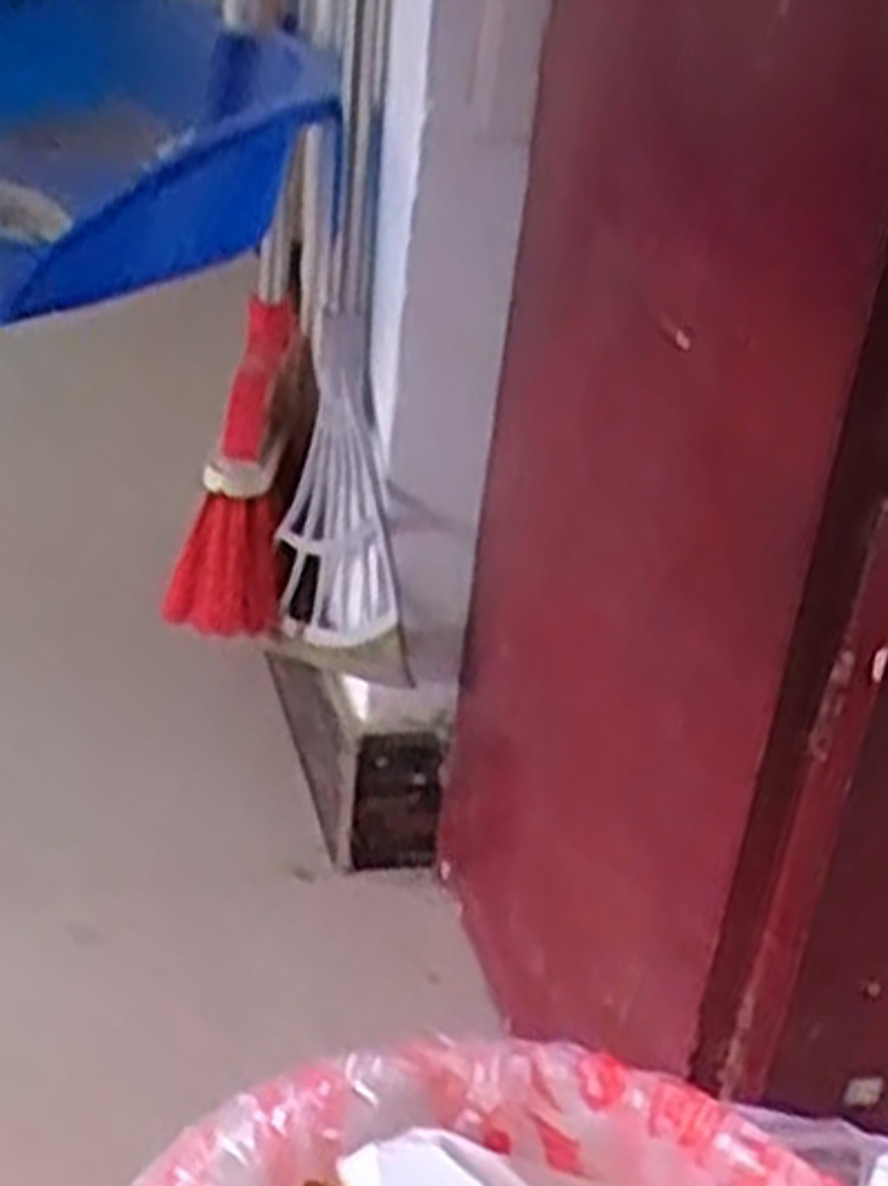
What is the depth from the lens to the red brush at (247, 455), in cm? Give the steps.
Edges: (290, 297), (195, 632)
Actual size across the line of sight ≈ 22.3 cm
Size in pixels = sqrt((290 - 195)^2 + (632 - 297)^2) = 348 px
Focal length ≈ 1730 px
Depth = focal length * actual size / size in pixels = 1730 * 22.3 / 348 = 110.9 cm
